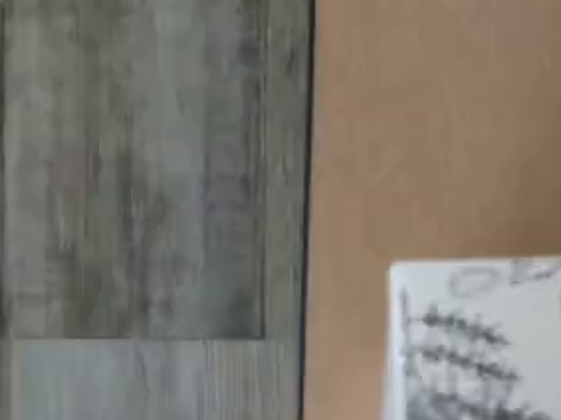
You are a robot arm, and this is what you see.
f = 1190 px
In the real scene, the point at (399, 111) and the point at (278, 30) are separated by 3.8 inches, point to point.
The camera depth at the point at (417, 159) is 12.5 inches.
The camera sees the point at (153, 74) at a depth of 15.9 inches.
The point at (278, 30) sits 15.9 inches from the camera.
Of the point at (399, 111) and the point at (288, 220), nearest the camera position is the point at (399, 111).
The point at (153, 74) and the point at (2, 361) sit about 4.2 inches from each other.
